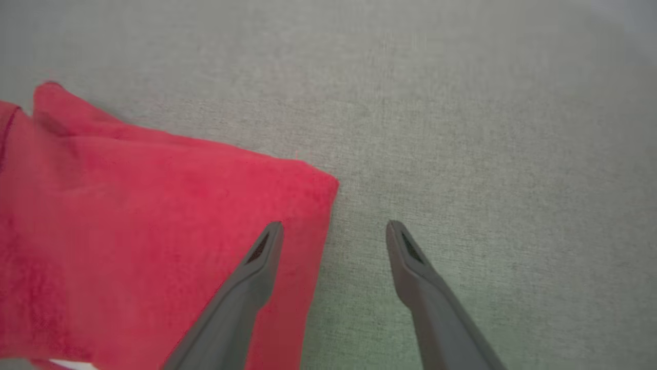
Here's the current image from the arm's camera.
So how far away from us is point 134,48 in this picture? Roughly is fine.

~22 centimeters.

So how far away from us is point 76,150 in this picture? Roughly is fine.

~15 centimeters.

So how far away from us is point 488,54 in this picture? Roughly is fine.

~21 centimeters.

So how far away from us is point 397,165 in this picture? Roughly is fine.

~17 centimeters.

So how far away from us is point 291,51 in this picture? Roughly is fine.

~21 centimeters.

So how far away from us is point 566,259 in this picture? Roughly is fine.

~15 centimeters.

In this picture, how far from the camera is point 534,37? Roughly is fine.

~23 centimeters.

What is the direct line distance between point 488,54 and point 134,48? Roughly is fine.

~31 centimeters.

